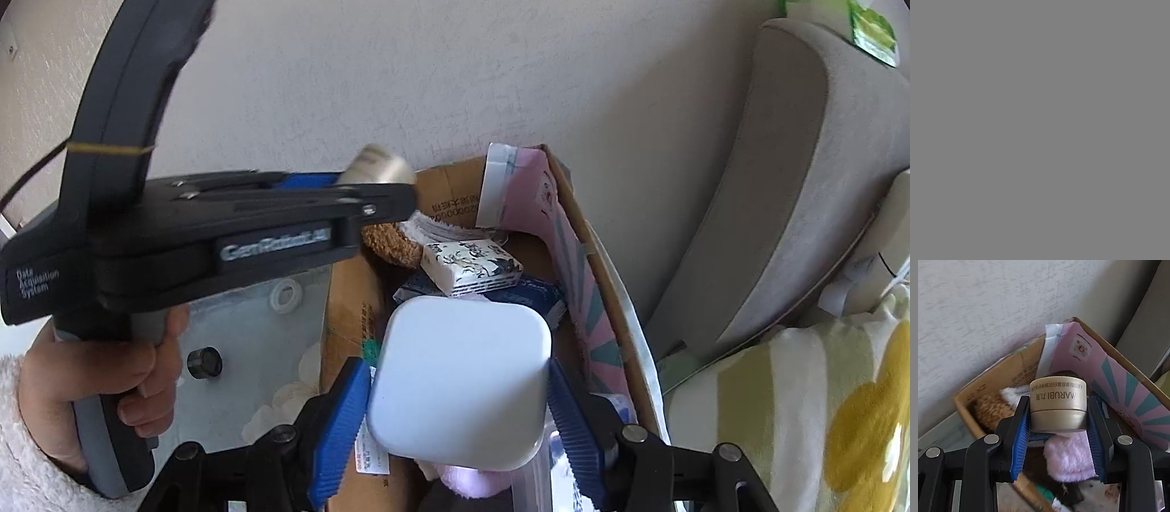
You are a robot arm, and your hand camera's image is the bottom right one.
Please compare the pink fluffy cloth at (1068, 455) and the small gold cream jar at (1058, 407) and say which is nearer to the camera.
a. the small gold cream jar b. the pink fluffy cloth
a
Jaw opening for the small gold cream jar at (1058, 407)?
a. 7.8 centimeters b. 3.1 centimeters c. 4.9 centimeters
b
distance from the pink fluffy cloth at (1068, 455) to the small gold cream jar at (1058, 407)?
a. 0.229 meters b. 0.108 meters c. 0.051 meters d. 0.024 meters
b
